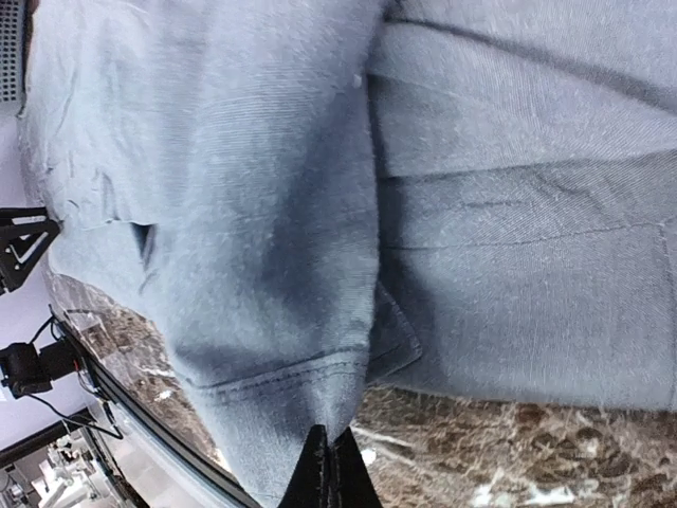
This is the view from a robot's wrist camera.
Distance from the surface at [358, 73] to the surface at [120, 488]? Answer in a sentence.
A straight line from the surface at [120, 488] to the surface at [358, 73] would be 1531 mm long.

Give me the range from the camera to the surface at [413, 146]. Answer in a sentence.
The image puts the surface at [413, 146] at a depth of 90 mm.

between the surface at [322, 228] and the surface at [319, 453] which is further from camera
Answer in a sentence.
Checking the surface at [322, 228] against the surface at [319, 453], the farther from the camera turns out to be the surface at [322, 228].

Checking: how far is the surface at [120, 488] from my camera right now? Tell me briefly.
The surface at [120, 488] is at a depth of 1011 mm.

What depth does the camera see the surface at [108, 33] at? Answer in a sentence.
Judging by eye, the surface at [108, 33] is 167 mm from the camera.

